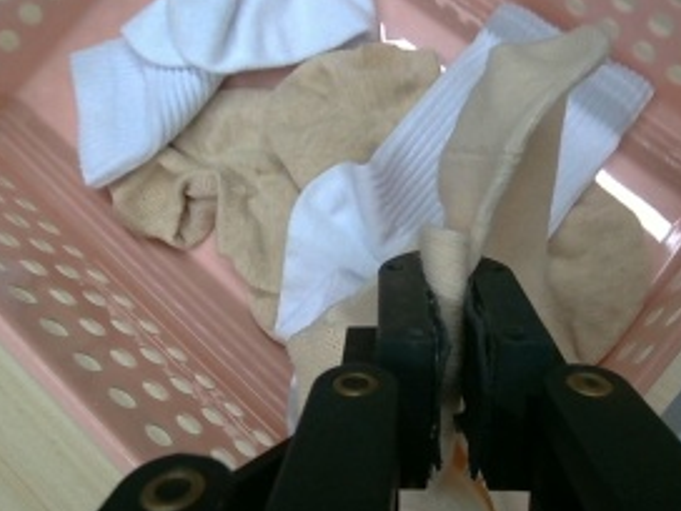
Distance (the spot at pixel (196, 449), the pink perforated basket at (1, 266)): 3 in.
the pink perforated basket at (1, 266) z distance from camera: 7 in.
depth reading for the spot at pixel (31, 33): 10 in.
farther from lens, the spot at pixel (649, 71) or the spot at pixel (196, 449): The spot at pixel (649, 71).
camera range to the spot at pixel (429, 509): 4 in.
